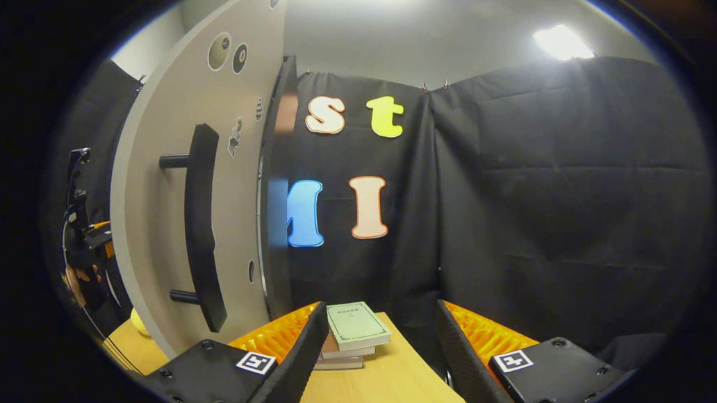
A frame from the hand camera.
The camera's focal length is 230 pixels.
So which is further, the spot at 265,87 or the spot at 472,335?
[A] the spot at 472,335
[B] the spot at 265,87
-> B
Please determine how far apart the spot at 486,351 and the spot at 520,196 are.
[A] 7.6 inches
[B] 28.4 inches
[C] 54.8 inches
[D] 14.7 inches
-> B
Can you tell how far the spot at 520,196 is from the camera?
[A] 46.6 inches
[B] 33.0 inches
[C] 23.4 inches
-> C
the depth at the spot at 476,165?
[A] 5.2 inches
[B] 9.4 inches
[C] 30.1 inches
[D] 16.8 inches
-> C
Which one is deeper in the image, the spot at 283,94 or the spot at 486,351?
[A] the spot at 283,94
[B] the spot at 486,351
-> A
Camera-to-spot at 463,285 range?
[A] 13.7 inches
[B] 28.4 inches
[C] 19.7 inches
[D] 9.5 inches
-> B
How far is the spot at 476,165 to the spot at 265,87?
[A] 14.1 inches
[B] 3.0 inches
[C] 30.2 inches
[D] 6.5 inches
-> C
